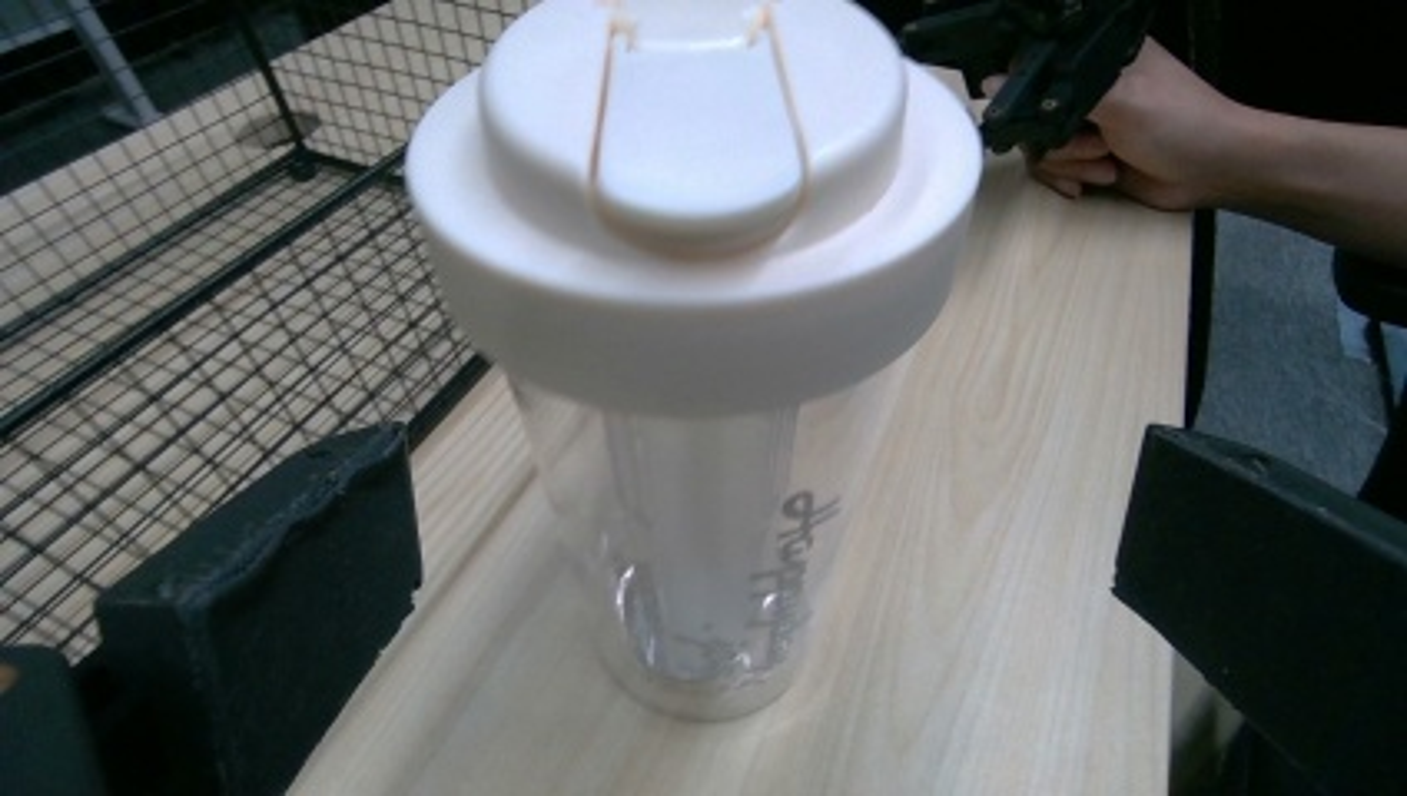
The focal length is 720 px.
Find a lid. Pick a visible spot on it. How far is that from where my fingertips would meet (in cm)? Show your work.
Where the fingertips would meet: pixel (765, 446), depth: about 11.4 cm
Lid: pixel (691, 170), depth: about 8.4 cm
Forward = object depth - fingertip depth = 8.4 - 11.4 = -3.0 cm
Right of the fingertips: about -1.1 cm
Down from the fingertips: about -3.4 cm
Straight-line distance = sqrt(forward^2 + right^2 + down^2) = sqrt((-3.0)^2 + (-1.1)^2 + (-3.4)^2) = 4.7 cm
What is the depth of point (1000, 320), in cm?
32.2
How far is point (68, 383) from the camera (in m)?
0.164
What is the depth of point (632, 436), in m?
0.110
